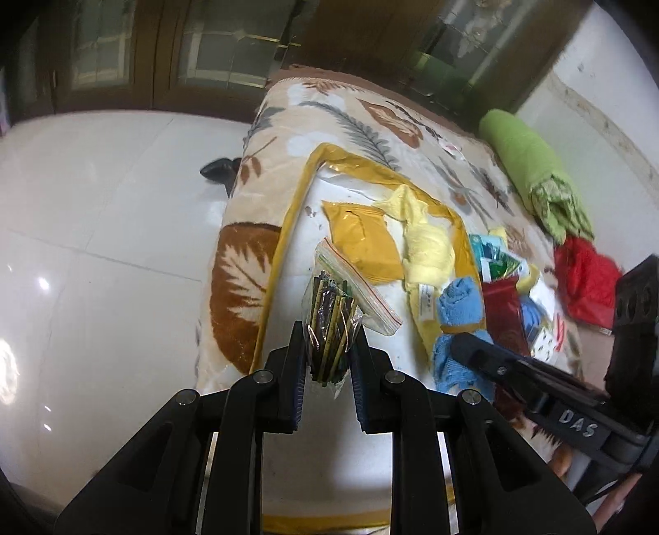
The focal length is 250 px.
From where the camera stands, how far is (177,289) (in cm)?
54.8

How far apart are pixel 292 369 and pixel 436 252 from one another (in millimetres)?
175

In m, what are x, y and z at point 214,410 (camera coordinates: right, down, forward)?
(-0.036, 0.045, 0.067)

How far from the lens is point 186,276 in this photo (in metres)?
0.57

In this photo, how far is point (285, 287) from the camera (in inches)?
7.28

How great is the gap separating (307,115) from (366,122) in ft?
0.34

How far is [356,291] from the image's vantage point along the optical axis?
11.5 centimetres

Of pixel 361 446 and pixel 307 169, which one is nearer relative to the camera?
pixel 361 446

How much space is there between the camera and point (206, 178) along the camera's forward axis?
28.80 inches

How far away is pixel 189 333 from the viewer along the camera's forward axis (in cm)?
51.4

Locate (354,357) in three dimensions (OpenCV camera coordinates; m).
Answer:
(0.010, 0.033, 0.093)

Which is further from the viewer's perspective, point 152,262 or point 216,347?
point 152,262

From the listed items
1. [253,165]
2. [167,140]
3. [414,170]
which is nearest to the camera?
[253,165]

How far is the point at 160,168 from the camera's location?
2.265 ft

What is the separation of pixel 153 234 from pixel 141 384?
1.310 feet

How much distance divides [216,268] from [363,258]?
0.392 feet

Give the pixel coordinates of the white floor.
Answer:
(103, 247)

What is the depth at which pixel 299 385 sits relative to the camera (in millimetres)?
81
